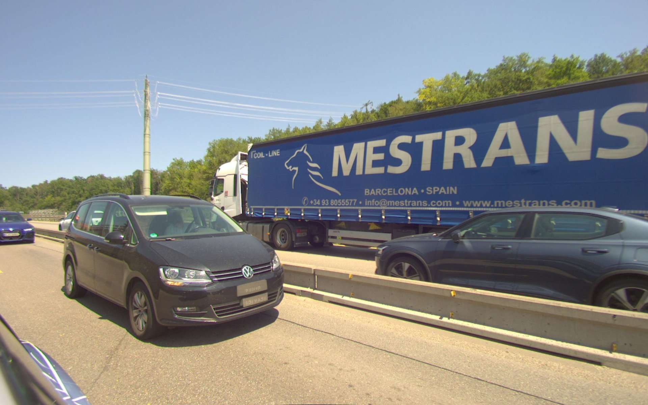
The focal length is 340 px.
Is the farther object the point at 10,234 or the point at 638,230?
the point at 10,234

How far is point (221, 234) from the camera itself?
5307mm

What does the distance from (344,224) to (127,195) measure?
7.49 m

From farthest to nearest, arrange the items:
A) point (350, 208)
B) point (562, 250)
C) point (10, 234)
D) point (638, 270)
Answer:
1. point (10, 234)
2. point (350, 208)
3. point (562, 250)
4. point (638, 270)

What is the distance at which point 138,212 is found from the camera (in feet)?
17.6

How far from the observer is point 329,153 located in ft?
35.1

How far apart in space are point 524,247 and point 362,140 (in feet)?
20.3

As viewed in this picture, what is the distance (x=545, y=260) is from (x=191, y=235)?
4722mm

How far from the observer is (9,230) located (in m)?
15.5

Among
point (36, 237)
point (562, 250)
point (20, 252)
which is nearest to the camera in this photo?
point (562, 250)

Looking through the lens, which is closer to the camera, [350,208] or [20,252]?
[350,208]

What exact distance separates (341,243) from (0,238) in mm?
15796

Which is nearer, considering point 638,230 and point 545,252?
point 545,252

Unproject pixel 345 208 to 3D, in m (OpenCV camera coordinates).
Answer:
(0.80, 0.20, 10.22)

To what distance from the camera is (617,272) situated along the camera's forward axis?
12.1 feet

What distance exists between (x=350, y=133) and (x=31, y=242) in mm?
16669

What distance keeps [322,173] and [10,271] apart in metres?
8.54

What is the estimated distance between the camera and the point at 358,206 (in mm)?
9921

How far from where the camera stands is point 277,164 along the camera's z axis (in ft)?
40.6

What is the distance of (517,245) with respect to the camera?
4.44 metres

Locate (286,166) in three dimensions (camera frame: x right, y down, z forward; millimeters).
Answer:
(-1164, -1198, 12036)

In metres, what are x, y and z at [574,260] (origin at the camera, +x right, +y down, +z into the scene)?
(2.98, 0.67, 3.93)

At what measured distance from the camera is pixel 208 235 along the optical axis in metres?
5.08
